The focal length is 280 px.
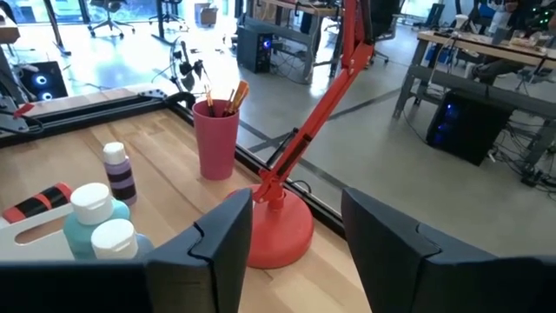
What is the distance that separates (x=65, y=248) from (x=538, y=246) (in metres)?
2.210

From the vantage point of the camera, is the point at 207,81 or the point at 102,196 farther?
the point at 207,81

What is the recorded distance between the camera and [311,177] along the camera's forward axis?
1.944 meters

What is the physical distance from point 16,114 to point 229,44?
4.068m

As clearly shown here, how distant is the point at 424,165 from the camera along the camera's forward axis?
2.213m

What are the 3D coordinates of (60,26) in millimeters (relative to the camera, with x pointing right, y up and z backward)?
(-3374, 1982, -4366)

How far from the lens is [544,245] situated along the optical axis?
63.78 inches

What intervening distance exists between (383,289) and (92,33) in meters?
5.381

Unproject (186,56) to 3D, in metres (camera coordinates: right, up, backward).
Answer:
(-0.799, 0.857, -2.500)

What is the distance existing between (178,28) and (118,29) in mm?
942

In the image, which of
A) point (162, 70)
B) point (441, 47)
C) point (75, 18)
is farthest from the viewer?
point (75, 18)

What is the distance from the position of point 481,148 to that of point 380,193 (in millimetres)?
1038

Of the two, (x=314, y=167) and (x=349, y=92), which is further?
(x=349, y=92)

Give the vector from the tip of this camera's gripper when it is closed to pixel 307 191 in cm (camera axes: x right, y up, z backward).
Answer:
(4.4, -4.8, -38.4)

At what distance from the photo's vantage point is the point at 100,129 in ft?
2.002

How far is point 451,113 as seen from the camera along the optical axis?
89.44 inches

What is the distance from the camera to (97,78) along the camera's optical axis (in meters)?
2.934

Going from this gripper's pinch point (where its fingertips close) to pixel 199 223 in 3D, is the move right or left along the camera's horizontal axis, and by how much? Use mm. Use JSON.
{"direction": "left", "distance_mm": 31}

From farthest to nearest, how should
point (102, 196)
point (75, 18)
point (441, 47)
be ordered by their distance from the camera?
point (75, 18) > point (441, 47) > point (102, 196)

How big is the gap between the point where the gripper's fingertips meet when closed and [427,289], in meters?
0.055

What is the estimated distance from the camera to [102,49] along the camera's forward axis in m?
3.721

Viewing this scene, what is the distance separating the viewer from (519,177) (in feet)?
7.186

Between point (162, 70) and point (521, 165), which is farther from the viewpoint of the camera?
point (162, 70)

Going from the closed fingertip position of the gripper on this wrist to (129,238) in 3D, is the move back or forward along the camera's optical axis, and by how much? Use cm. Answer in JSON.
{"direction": "forward", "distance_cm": 8.8}

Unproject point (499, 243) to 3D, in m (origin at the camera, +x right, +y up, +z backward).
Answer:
(1.285, -0.514, -1.607)

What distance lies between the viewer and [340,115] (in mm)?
2831

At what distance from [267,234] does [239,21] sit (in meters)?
3.677
